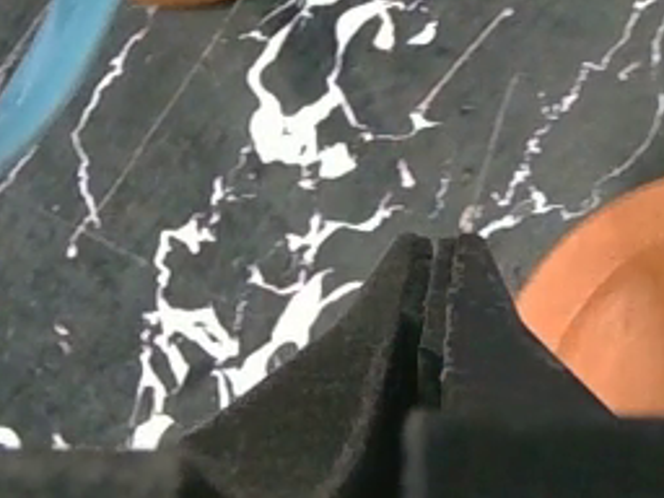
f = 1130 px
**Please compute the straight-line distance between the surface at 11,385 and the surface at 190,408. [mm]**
Estimated: 49 millimetres.

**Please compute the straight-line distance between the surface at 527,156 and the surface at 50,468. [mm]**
Estimated: 172 millimetres.

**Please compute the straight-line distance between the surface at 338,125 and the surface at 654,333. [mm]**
Estimated: 74 millimetres.

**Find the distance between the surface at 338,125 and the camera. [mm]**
Close to 220 millimetres.

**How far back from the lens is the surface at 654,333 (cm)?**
The surface at 654,333 sits about 18 centimetres away.

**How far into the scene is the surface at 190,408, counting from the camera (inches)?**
It's 10 inches away.

